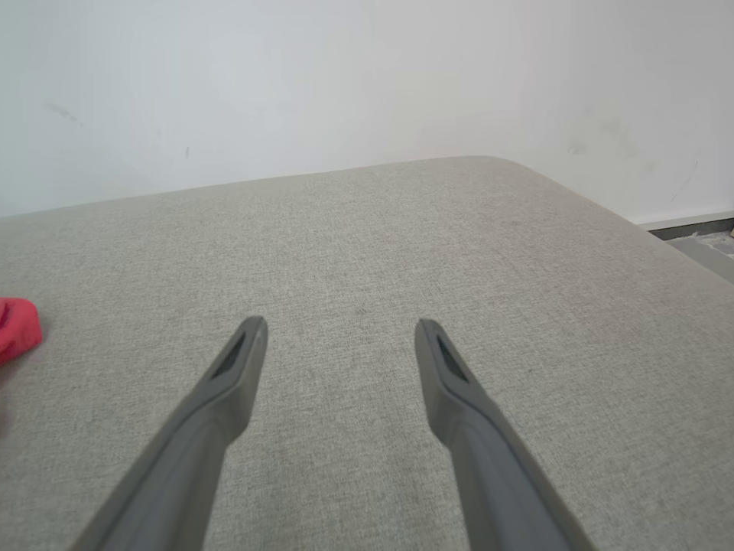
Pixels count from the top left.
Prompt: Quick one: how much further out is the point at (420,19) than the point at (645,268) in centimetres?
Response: 29.2 cm.

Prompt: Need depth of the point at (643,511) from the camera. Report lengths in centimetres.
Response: 14.6 cm.

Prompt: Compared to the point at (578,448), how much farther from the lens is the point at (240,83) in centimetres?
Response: 38.7 cm.

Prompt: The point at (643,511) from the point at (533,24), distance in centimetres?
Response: 70.0 cm.

